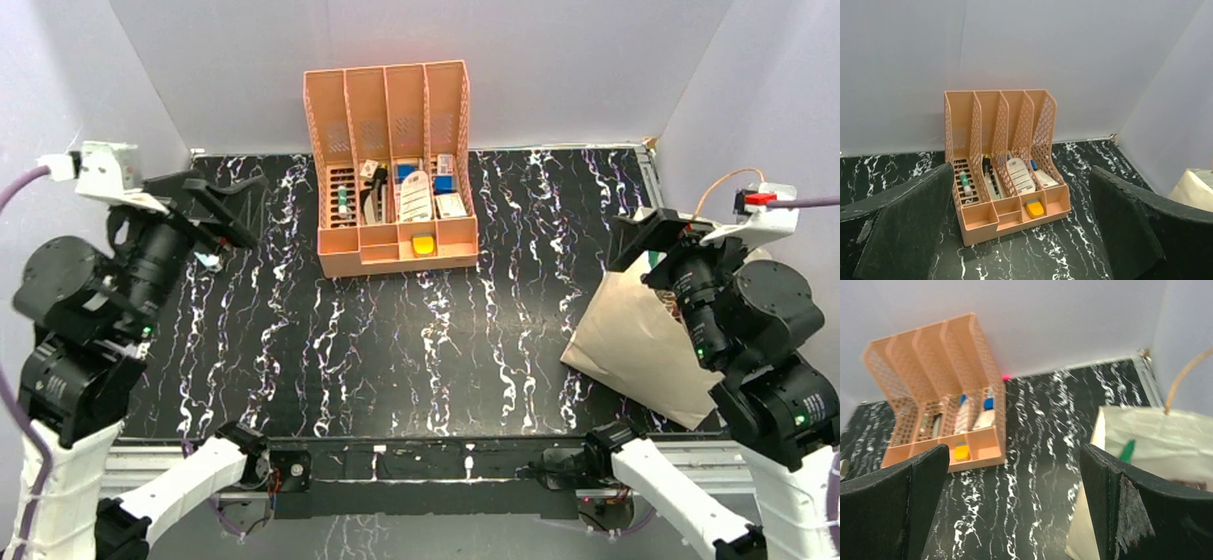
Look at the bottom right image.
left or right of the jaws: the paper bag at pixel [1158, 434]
Right, no doubt.

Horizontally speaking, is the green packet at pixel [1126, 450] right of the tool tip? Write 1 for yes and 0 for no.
1

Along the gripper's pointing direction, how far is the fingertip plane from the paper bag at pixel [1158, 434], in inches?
Approximately 4.7 inches.

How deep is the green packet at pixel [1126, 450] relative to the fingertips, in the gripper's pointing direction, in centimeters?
Approx. 10.1 centimeters.

